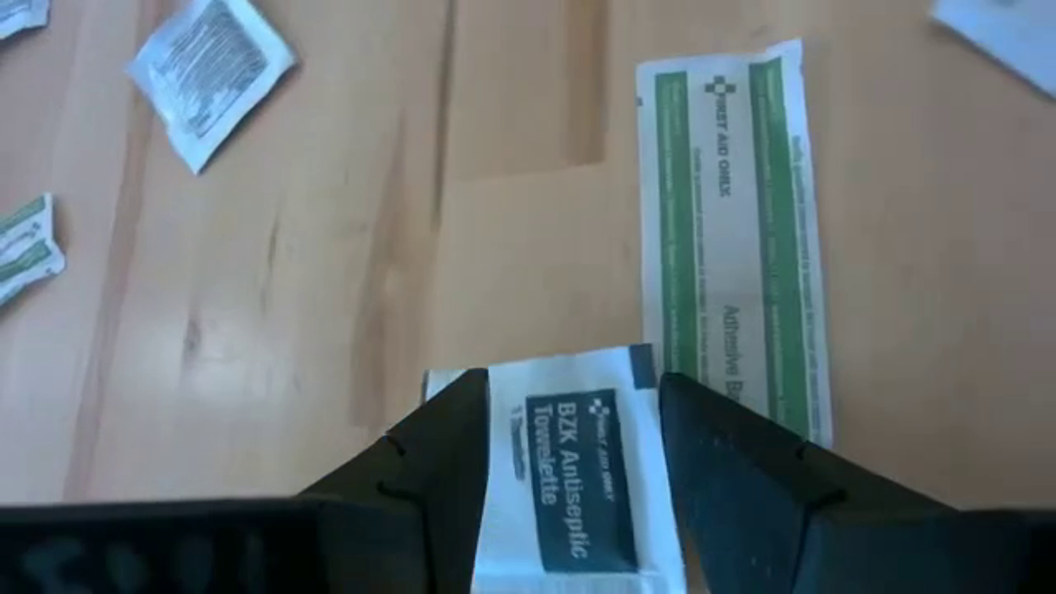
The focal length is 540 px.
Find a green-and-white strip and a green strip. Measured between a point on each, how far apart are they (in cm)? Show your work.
Green-and-white strip: at (731, 263), depth ≈ 10.9 cm
Green strip: at (786, 370), depth ≈ 10.2 cm
Difference in the image plane ≈ 2.3 cm
Depth difference = 10.9 - 10.2 = 0.7 cm
Total distance = √(difference in the image plane² + depth difference²) = √(2.3² + 0.7²) = 2.4 cm
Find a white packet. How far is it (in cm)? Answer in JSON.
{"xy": [210, 63], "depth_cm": 17.7}
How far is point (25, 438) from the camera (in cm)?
18.2
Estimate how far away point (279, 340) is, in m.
0.149
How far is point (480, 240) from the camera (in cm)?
13.1
